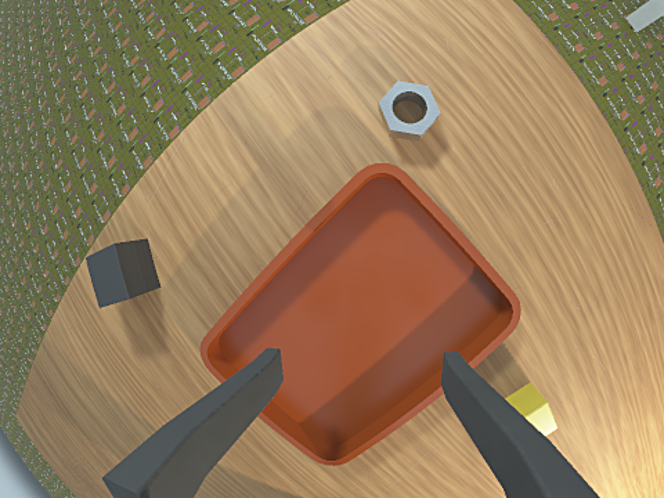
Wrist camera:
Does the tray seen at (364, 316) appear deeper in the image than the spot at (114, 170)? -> no
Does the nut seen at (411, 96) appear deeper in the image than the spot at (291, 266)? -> no
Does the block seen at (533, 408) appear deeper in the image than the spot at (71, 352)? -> no
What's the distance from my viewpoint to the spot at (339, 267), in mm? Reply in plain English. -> It's roughly 240 millimeters from the lens.
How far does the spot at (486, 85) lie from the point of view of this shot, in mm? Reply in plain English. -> I'd estimate 209 millimeters.
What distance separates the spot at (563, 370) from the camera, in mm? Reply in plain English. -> The camera is 224 millimeters from the spot at (563, 370).
